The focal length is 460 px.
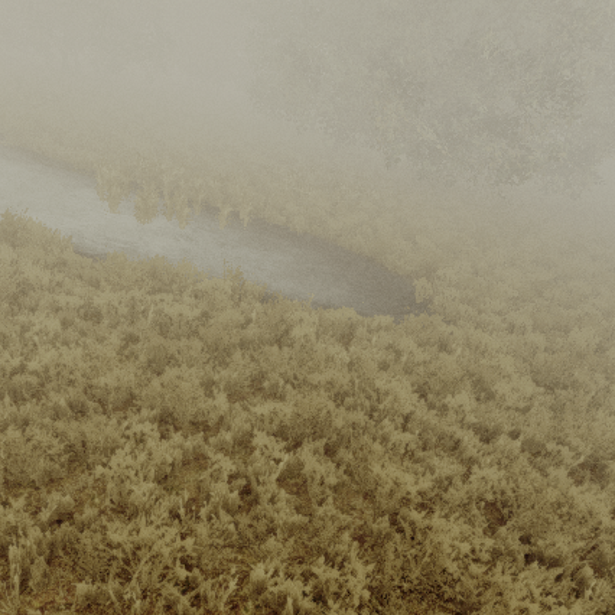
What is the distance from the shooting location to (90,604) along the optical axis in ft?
11.0

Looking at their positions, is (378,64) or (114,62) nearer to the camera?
(378,64)

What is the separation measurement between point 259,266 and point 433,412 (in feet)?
19.8

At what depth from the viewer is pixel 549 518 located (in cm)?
489

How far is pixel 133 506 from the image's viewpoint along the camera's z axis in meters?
4.06

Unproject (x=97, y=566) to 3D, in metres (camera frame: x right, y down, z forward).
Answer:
(-1.72, 2.12, 3.45)

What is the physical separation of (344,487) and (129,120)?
20.7 meters

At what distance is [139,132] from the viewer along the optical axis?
751 inches

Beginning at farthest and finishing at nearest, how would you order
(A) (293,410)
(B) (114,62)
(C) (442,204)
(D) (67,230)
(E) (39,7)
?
(B) (114,62) > (E) (39,7) > (C) (442,204) > (D) (67,230) > (A) (293,410)

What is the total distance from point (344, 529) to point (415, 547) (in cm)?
73

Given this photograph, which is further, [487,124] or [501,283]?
[487,124]

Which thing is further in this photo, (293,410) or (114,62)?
(114,62)

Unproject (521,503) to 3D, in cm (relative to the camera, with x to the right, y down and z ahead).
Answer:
(241, 222, 507)

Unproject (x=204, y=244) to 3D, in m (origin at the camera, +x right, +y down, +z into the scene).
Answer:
(-2.54, -1.46, 11.45)

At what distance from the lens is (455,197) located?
23.4 metres

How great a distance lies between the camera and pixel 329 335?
7.89 metres

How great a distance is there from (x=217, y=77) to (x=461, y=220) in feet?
106

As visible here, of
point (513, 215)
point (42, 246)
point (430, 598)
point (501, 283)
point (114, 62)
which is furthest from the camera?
point (114, 62)

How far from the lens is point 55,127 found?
17022 mm

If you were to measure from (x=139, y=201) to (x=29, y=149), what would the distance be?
21.9 ft
